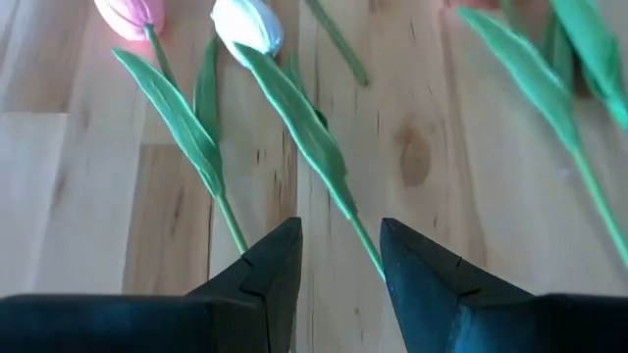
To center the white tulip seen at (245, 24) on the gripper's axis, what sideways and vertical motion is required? Left by 1.8 in and up by 2.9 in.
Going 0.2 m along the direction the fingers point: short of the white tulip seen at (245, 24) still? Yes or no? No.
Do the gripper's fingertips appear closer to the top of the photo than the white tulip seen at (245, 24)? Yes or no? No.
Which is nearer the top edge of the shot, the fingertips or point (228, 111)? Point (228, 111).
